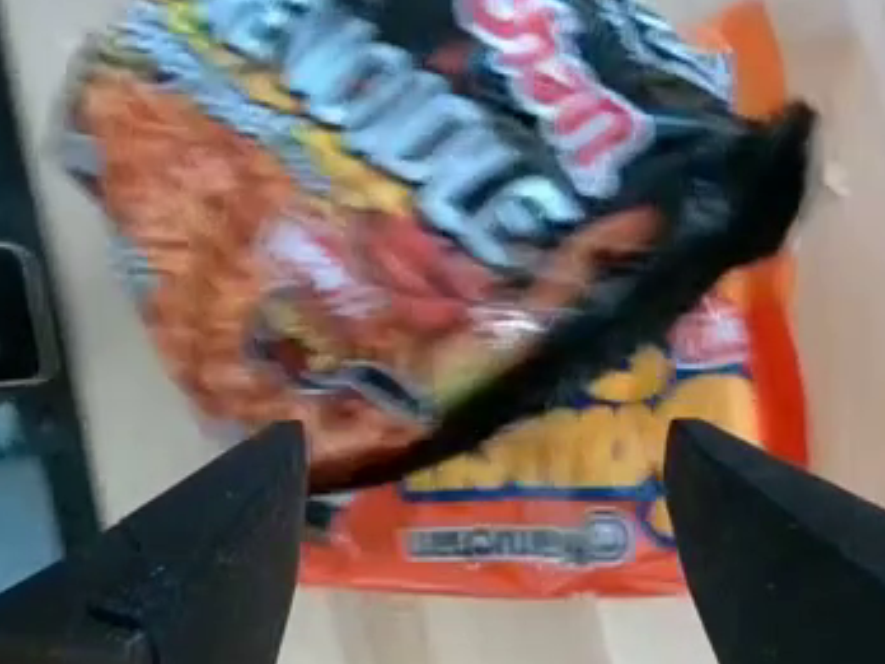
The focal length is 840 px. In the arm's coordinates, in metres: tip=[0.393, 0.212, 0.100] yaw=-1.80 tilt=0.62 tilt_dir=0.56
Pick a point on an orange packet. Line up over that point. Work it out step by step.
Orange packet: at (639, 504)
Spot straight below the gripper: (611, 442)
Offset right in the picture ≈ 0.005 m
Offset up in the picture ≈ -0.011 m
Picture right, in the arm's axes = (cos(yaw), sin(yaw)) = (cos(-1.80), sin(-1.80)) = (-0.227, -0.974)
Picture up, in the arm's axes = (-sin(yaw), cos(yaw)) = (0.974, -0.227)
Move = offset right * picture right + offset up * picture up = 0.005 * (-0.227, -0.974) + (-0.011) * (0.974, -0.227) = (-0.012, -0.002) m
New position = tip + move = (0.393, 0.212) + (-0.012, -0.002) = (0.381, 0.210) m
Length of the move = sqrt((-0.012)^2 + (-0.002)^2) = 0.012 m
Already lined up (within 0.02 m)? 0.012 < 0.02, so yes
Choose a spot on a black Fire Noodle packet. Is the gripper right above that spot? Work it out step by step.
Black Fire Noodle packet: at (380, 151)
Spot straight below the gripper: (611, 442)
Offset right in the picture ≈ -0.028 m
Offset up in the picture ≈ 0.050 m
Picture right, in the arm's axes = (cos(yaw), sin(yaw)) = (cos(-1.80), sin(-1.80)) = (-0.227, -0.974)
Picture up, in the arm's axes = (-sin(yaw), cos(yaw)) = (0.974, -0.227)
Move = offset right * picture right + offset up * picture up = -0.028 * (-0.227, -0.974) + 0.050 * (0.974, -0.227) = (0.055, 0.016) m
New position = tip + move = (0.393, 0.212) + (0.055, 0.016) = (0.448, 0.228) m
Length of the move = sqrt(0.055^2 + 0.016^2) = 0.057 m
Lined up (within 0.02 m)? 0.057 >= 0.02, so no
